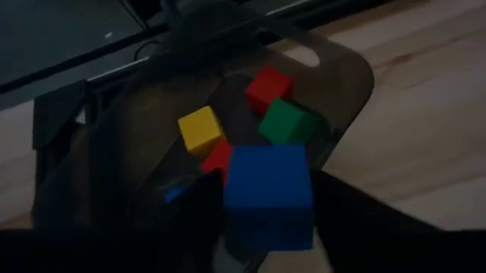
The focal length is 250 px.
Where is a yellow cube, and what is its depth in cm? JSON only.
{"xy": [201, 131], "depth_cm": 19.5}
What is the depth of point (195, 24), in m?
0.19
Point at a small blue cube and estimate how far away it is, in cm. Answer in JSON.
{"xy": [267, 189], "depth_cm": 8.6}
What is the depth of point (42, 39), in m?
1.67
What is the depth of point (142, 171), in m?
0.22
